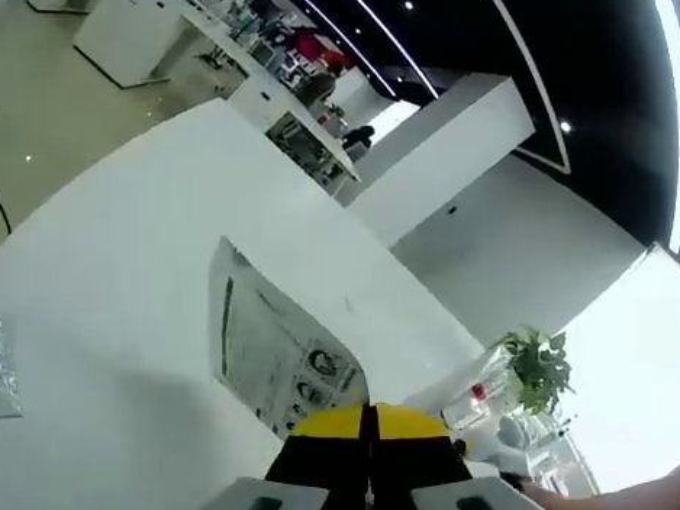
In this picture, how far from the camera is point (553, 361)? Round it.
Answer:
Roughly 35 inches.
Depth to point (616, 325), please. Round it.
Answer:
It's about 68 inches away.
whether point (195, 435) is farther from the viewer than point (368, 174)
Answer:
No
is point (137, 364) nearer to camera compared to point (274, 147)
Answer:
Yes
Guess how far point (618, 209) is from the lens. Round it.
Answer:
84 inches.
